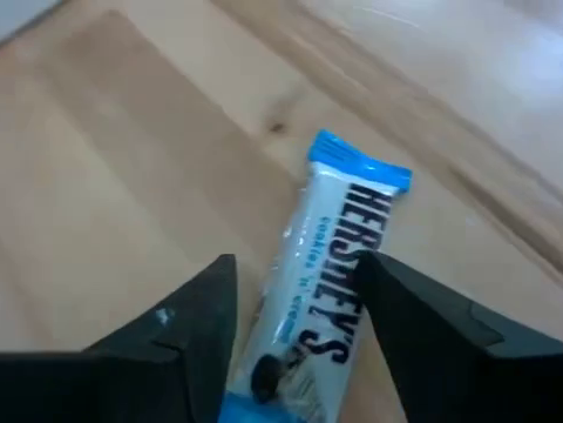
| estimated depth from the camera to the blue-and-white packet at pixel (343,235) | 0.114m |
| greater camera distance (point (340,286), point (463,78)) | point (463,78) |
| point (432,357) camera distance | 0.074m |
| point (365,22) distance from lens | 0.147m |
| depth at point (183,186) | 0.131m |
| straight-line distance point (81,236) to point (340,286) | 0.087m |
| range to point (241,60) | 0.145m |
